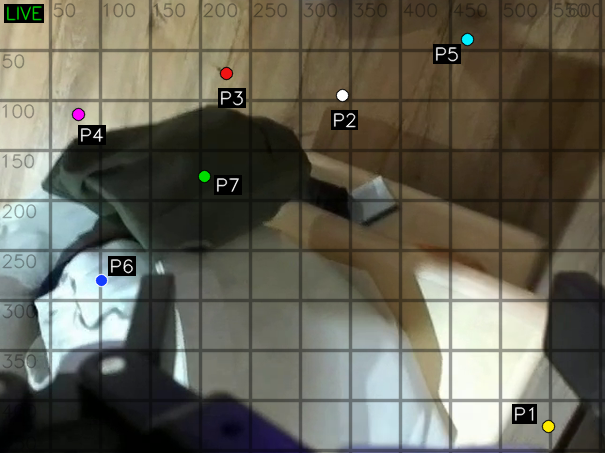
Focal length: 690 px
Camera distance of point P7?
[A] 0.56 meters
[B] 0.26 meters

[A]

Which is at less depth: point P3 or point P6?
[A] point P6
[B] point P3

[A]

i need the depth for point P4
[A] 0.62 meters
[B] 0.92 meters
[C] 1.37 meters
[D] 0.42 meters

[C]

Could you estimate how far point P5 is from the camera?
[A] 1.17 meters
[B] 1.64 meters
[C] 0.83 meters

[A]

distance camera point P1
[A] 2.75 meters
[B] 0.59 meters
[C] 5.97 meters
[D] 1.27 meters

[D]

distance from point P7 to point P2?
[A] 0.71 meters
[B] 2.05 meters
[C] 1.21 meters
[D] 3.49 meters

[A]

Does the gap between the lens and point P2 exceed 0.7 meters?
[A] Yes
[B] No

[A]

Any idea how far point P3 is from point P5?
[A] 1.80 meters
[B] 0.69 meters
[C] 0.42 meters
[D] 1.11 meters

[C]

